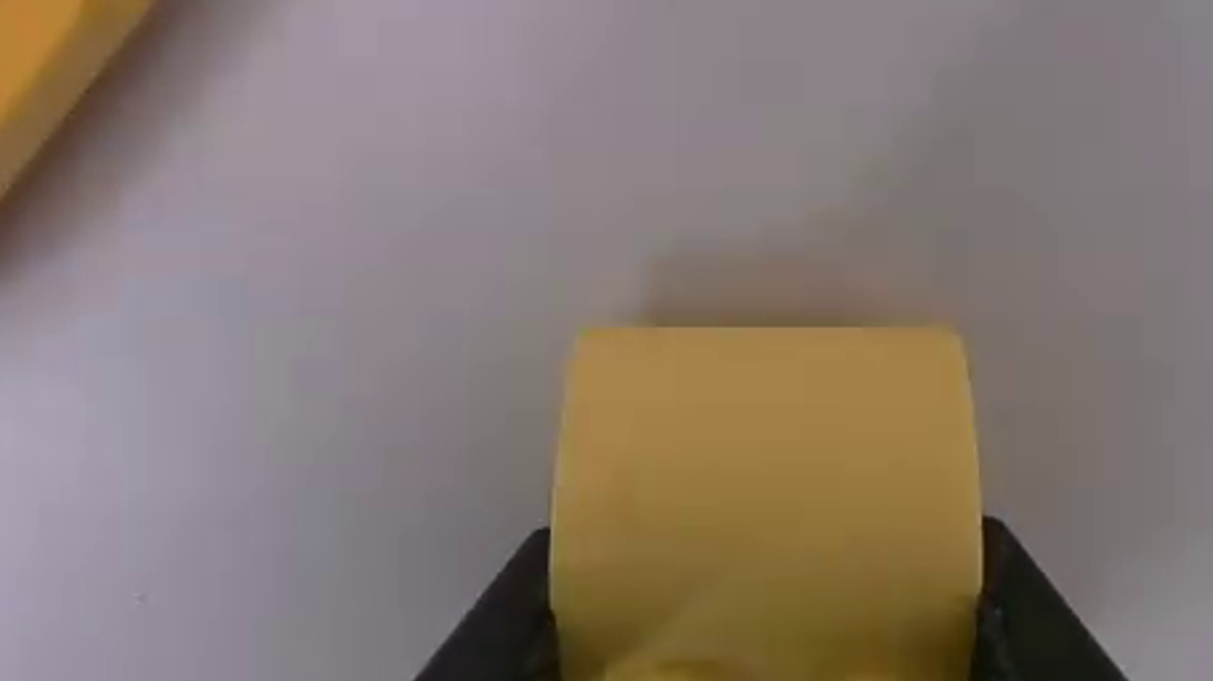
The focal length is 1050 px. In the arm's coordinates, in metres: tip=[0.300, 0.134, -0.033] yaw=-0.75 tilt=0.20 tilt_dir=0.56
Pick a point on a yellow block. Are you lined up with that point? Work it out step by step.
Yellow block: pixel (770, 488)
Spot straight below the gripper: (771, 583)
Error right in the picture ≈ -0.001 m
Error up in the picture ≈ 0.018 m
Picture right, in the arm's axes = (cos(yaw), sin(yaw)) = (cos(-0.75), sin(-0.75)) = (0.732, -0.682)
Picture up, in the arm's axes = (-sin(yaw), cos(yaw)) = (0.682, 0.732)
Move = error right × picture right + error up × picture up = -0.001 × (0.732, -0.682) + 0.018 × (0.682, 0.732) = (0.012, 0.014) m
New position = tip + move = (0.300, 0.134) + (0.012, 0.014) = (0.312, 0.148) m
Length of the move = √(0.012² + 0.014²) = 0.018 m
Lined up (within 0.02 m)? 0.018 < 0.02, so yes
